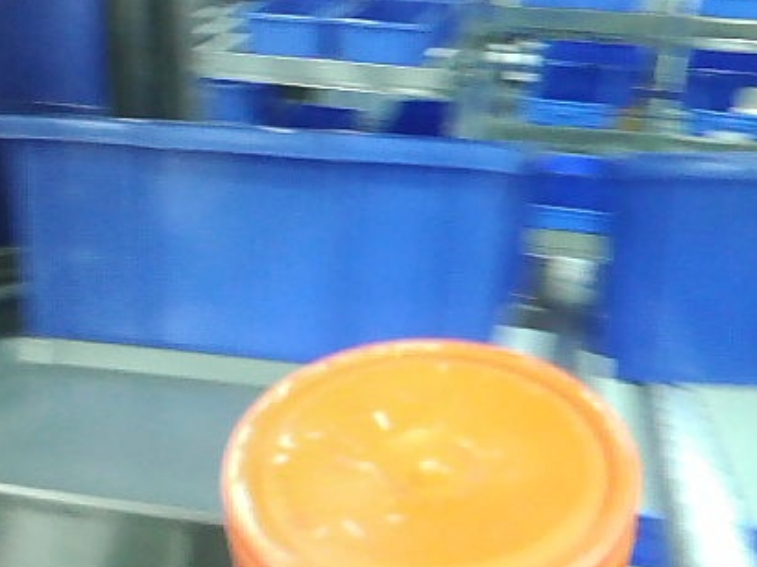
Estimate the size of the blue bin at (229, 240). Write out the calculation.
Actual size: about 33.6 cm
Opposite edges: (16, 228), (519, 258)
Size in the image = sqrt((519 - 16)^2 + (258 - 228)^2) = 504 px
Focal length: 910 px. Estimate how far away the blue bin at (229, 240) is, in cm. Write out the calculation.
Depth = focal length * actual size / size in the image = 910 * 33.6 / 504 = 60.7 cm
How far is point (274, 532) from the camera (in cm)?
8.6
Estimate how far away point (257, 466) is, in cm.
9.4
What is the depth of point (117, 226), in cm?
60.2
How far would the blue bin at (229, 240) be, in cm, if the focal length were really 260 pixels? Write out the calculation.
Depth = focal length * actual size / size in the image = 260 * 33.6 / 504 = 17.3 cm
